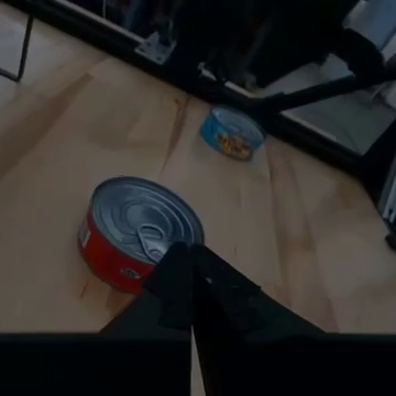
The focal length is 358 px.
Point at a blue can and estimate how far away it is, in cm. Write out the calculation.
Pixel: (232, 131)
Opposite edges: (205, 119), (260, 147)
Size in pixels = sqrt((260 - 205)^2 + (147 - 119)^2) = 62 px
Real size ≈ 8.0 cm
Depth = focal length * real size / size in pixels = 358 * 8.0 / 62 = 46.2 cm
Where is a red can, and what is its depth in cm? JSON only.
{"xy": [136, 230], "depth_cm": 23.5}
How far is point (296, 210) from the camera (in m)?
0.42
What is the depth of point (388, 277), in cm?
39.4
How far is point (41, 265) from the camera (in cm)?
22.2
